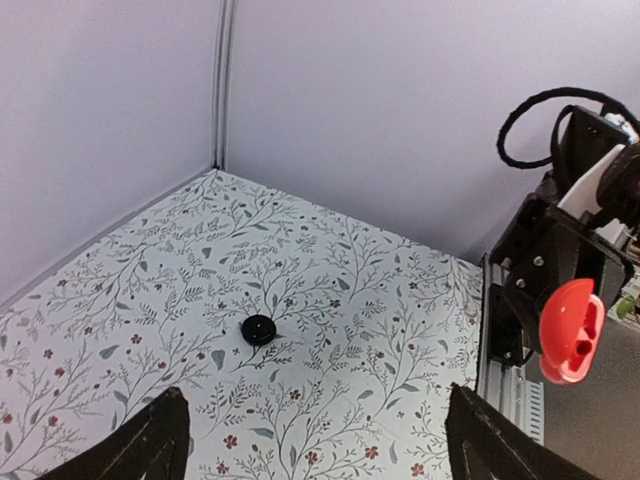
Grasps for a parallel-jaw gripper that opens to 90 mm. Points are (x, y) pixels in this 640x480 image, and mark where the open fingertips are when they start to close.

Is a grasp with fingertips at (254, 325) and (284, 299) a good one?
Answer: No

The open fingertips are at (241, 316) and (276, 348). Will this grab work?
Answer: Yes

